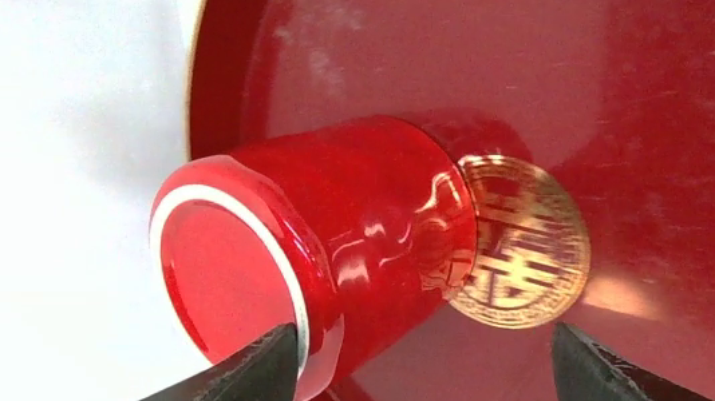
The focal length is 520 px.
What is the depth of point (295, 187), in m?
0.15
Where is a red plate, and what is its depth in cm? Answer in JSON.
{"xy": [696, 151], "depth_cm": 15.8}
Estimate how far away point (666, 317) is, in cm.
18.1
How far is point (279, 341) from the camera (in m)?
0.13
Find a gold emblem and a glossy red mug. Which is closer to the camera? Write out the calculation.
Gold emblem: pixel (516, 245), depth: about 20.0 cm
Glossy red mug: pixel (322, 250), depth: about 14.3 cm
Compare the depths: 14.3 < 20.0
Closer to the camera: glossy red mug
